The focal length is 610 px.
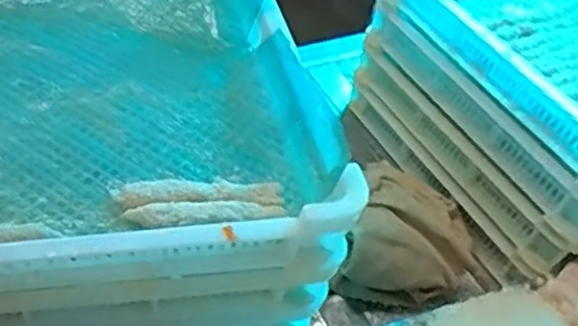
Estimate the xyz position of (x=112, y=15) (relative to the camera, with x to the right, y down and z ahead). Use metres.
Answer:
(-0.181, -0.151, 0.620)

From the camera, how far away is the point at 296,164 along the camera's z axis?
0.503m

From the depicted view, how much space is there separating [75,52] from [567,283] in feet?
1.760

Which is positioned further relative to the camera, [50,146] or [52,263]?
[50,146]

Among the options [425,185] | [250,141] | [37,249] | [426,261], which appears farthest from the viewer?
[425,185]

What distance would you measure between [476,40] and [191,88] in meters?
0.338

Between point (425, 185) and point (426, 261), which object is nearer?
point (426, 261)

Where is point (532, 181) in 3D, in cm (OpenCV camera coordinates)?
(23.7, 2.4, 72.1)

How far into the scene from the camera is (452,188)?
825 mm

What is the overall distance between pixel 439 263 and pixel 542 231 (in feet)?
0.340

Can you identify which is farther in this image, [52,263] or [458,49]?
[458,49]

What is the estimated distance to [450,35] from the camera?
774 mm

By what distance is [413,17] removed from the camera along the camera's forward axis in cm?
81.5

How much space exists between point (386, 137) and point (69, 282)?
62.2 centimetres

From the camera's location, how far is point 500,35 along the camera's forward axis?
0.778 metres

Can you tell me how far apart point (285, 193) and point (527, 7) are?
0.484 metres

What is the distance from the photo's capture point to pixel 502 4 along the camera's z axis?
0.835 meters

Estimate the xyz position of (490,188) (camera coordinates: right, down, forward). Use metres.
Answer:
(0.213, 0.033, 0.772)

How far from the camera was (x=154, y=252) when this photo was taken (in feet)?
1.372

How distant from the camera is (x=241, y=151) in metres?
0.527

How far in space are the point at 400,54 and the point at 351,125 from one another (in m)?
0.136

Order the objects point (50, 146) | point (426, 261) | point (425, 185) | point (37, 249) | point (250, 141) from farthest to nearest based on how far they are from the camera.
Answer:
point (425, 185) → point (426, 261) → point (250, 141) → point (50, 146) → point (37, 249)

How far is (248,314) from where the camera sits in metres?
0.494
